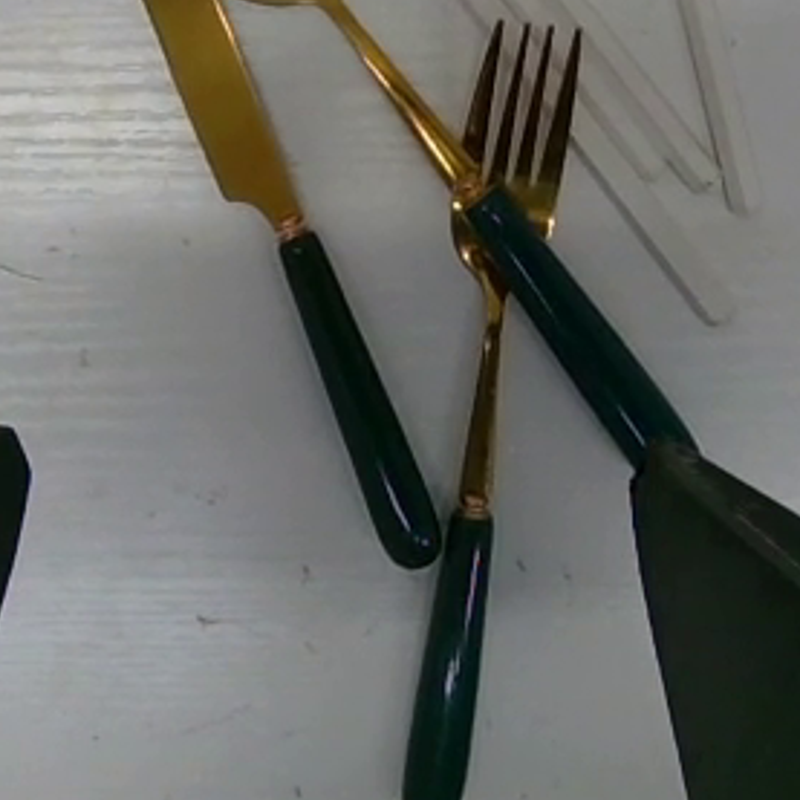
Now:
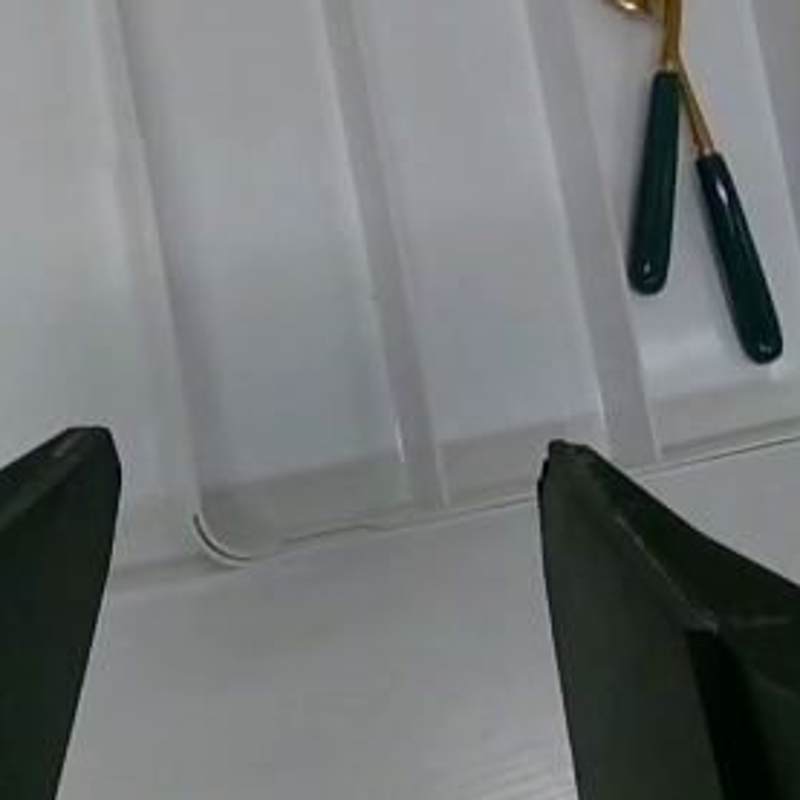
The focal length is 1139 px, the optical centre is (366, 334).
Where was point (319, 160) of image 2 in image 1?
out of view
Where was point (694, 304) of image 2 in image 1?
out of view
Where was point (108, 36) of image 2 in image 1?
out of view
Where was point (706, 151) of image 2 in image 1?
out of view
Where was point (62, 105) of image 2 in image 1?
out of view
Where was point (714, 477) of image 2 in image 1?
out of view
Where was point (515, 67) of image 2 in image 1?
out of view
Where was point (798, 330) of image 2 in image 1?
out of view
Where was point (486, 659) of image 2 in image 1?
out of view
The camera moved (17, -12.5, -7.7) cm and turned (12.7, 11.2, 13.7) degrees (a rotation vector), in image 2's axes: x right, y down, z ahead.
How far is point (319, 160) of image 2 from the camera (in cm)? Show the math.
Match in image 1: out of view, so can't triangulate
Estimated depth ~ 40.2 cm
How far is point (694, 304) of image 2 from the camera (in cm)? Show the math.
Match in image 1: out of view, so can't triangulate
Estimated depth ~ 43.8 cm
